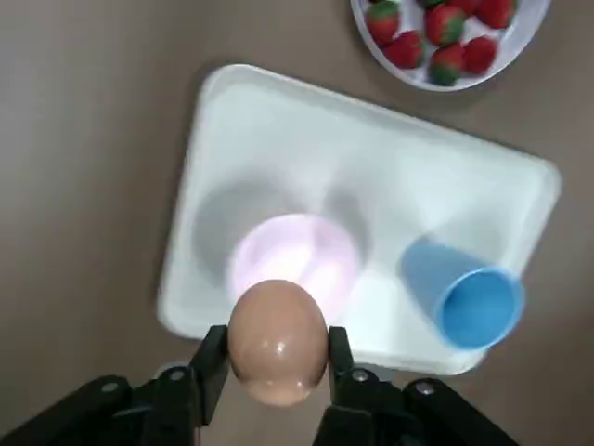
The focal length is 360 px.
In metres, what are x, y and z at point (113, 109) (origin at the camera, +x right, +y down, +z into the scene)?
(-0.161, -0.103, 0.310)

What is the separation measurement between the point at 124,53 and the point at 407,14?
9.80 inches

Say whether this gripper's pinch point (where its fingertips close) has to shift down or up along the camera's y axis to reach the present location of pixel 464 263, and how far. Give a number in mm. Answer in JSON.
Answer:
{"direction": "up", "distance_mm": 21}

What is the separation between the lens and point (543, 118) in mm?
373

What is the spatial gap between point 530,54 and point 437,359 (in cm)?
34.7

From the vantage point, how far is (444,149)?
36.4 centimetres

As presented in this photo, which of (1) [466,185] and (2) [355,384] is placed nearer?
(2) [355,384]

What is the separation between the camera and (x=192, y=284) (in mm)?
362

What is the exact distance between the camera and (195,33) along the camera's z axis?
30.4 cm

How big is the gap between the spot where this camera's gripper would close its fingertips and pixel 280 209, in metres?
0.211

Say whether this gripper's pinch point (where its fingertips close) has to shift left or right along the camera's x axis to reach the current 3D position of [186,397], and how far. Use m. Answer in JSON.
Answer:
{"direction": "left", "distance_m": 0.022}

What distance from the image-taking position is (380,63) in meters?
0.334

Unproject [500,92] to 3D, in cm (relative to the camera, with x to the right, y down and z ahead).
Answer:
(20.3, -13.6, 35.9)

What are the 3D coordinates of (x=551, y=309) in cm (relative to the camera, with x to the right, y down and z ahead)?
(31.5, 10.2, 44.4)

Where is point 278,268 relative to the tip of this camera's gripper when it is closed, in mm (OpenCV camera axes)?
(-12, -9, 209)

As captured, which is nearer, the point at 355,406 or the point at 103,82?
the point at 355,406

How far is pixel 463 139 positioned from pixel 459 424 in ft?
1.096

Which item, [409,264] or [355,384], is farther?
[409,264]

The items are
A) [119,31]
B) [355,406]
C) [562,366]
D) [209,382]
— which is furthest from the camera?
[562,366]

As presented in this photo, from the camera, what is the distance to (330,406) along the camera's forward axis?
0.087 metres

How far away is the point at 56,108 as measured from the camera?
30.3cm

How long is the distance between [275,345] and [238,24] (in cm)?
28.5

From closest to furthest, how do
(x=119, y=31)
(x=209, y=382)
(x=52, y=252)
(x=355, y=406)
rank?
1. (x=355, y=406)
2. (x=209, y=382)
3. (x=119, y=31)
4. (x=52, y=252)

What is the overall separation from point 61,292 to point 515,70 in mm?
497

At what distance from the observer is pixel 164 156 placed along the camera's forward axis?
0.327m

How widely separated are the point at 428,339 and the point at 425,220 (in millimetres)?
149

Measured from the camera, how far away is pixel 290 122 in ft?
1.097
